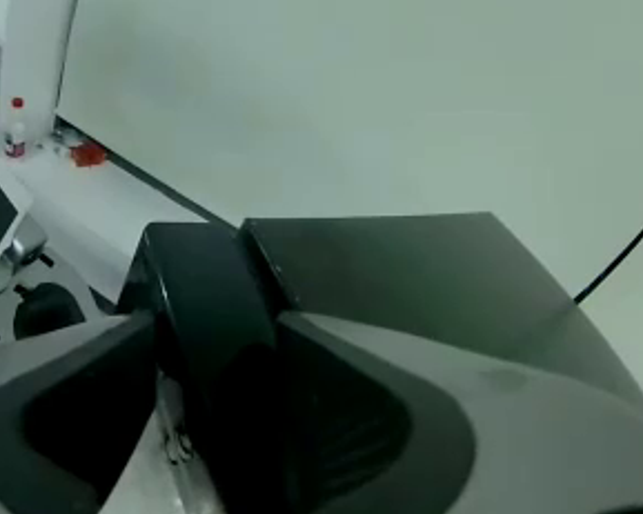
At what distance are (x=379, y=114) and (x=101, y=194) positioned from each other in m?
0.838

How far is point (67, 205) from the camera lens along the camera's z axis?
2.579 feet

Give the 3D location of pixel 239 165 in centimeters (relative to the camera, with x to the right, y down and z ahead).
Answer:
(-21.1, -23.6, 84.6)

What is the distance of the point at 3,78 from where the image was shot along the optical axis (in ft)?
1.703

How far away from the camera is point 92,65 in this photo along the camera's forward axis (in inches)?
26.98

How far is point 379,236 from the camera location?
17.9 cm

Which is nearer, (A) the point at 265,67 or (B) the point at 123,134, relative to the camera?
(A) the point at 265,67

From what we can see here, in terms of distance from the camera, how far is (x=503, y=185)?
82.0cm

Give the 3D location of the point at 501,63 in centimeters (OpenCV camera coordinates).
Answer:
(41.2, -37.8, 64.2)

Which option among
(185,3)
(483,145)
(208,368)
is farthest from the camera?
(483,145)

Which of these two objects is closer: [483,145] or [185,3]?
[185,3]

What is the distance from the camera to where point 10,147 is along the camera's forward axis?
66.6 cm

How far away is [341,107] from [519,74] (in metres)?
0.405

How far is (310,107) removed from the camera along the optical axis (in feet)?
2.408

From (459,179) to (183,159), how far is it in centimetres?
72.1

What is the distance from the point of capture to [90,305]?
0.726 ft

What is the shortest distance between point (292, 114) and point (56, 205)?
722 millimetres

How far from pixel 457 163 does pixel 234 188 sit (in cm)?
57.0

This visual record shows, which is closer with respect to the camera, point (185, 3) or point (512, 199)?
point (185, 3)

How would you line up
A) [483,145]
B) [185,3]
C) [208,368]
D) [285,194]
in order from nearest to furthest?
[208,368], [185,3], [483,145], [285,194]

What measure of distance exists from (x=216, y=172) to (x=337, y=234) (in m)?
0.783

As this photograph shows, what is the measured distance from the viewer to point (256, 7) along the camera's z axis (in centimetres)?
59.2

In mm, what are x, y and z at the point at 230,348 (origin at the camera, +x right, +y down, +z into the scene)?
(-28, 31, 111)
